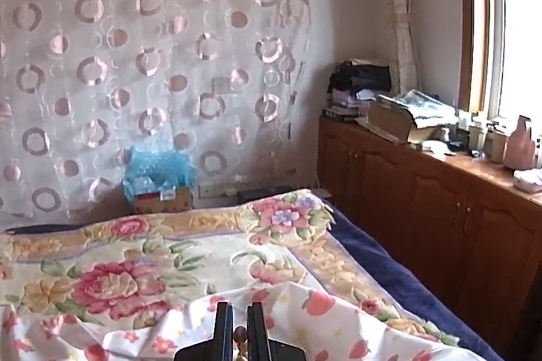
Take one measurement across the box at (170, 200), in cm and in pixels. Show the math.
True size: about 29.3 cm
Endpoints: (134, 207), (192, 197)
Apparent size = sqrt((192 - 134)^2 + (207 - 197)^2) = 59 px
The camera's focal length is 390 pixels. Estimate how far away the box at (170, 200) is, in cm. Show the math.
Depth = focal length * true size / apparent size = 390 * 29.3 / 59 = 193.7 cm
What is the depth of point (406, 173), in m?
1.665
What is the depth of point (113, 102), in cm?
184.6
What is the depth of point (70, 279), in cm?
108.3
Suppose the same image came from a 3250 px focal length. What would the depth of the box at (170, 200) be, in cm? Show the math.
Depth = focal length * true size / apparent size = 3250 * 29.3 / 59 = 1614.0 cm
